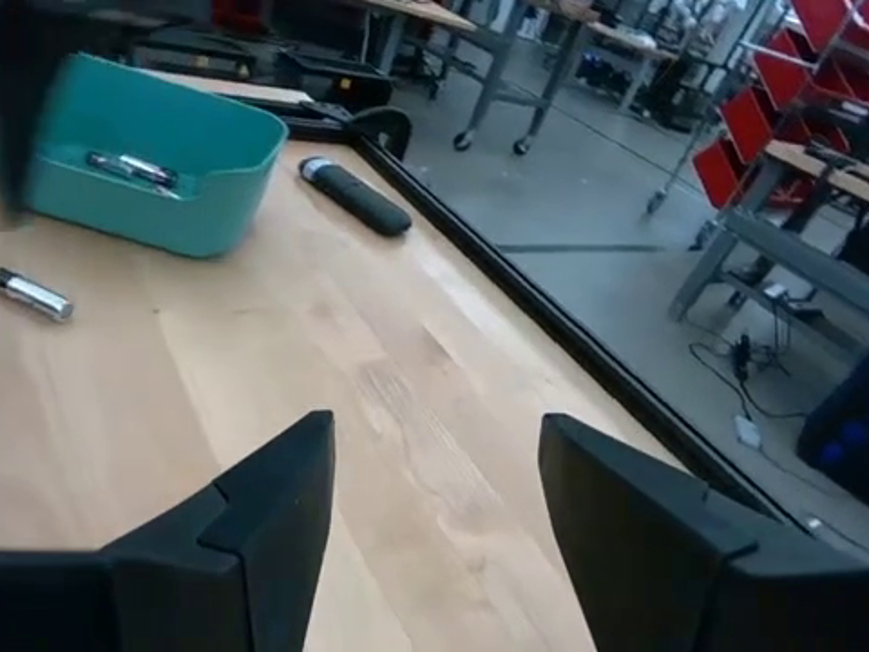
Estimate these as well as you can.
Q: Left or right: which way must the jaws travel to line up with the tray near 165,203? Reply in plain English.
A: To line up with the tray near 165,203, the gripper must shift left.
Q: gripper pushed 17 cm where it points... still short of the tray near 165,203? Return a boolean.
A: true
